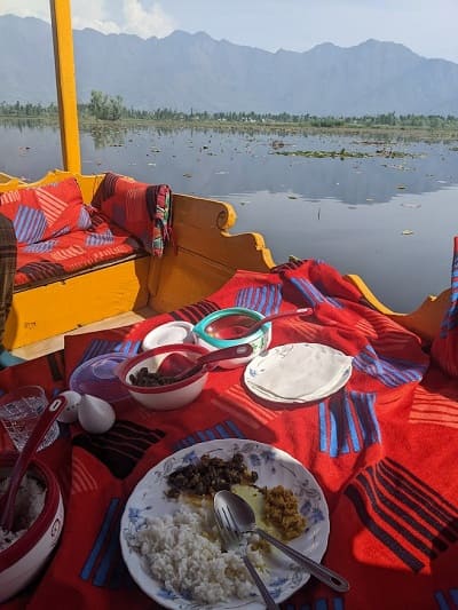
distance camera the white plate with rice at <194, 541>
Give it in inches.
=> Approx. 28.6 inches
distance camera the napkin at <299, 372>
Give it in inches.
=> Approx. 42.3 inches
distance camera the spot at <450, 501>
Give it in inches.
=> Approx. 33.4 inches
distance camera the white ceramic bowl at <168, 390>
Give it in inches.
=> Approx. 38.1 inches
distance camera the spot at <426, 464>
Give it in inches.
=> Approx. 35.9 inches
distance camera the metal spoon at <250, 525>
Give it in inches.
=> Approx. 29.5 inches
